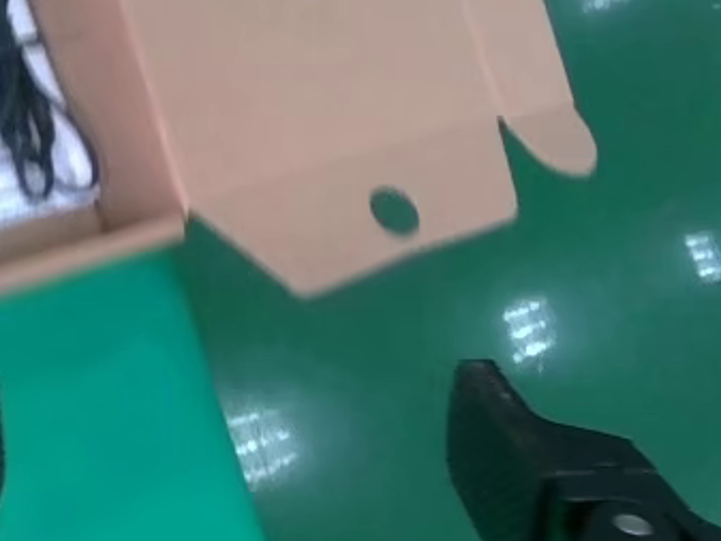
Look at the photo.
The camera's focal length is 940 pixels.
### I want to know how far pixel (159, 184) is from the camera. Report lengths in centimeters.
Pixel (159, 184) has a depth from the camera of 34.5 cm.

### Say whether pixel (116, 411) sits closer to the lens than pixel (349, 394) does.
yes

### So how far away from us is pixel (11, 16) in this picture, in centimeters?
The distance between the lens and pixel (11, 16) is 35.4 cm.

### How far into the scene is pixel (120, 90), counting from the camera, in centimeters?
The depth of pixel (120, 90) is 34.7 cm.

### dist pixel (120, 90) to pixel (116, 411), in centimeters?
The 3D distance between pixel (120, 90) and pixel (116, 411) comes to 12.2 cm.

